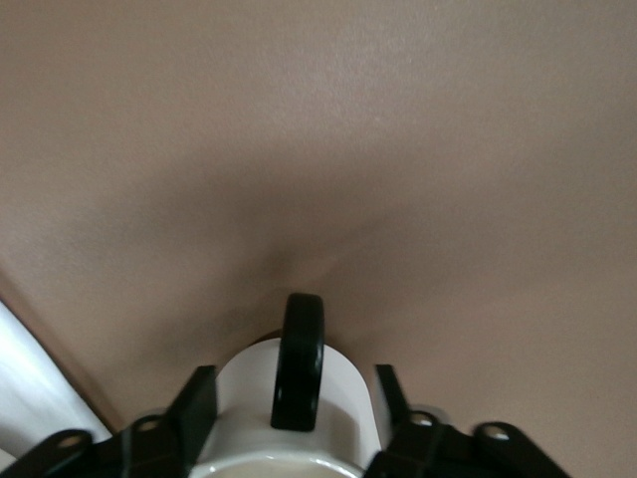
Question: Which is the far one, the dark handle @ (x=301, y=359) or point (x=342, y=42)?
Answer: point (x=342, y=42)

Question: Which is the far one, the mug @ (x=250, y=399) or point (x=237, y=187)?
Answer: point (x=237, y=187)

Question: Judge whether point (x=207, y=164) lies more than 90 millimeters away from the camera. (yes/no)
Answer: yes

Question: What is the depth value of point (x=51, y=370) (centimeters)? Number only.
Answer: 20.5

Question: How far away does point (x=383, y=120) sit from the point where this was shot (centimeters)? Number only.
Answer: 17.9

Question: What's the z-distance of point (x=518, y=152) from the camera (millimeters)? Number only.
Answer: 183

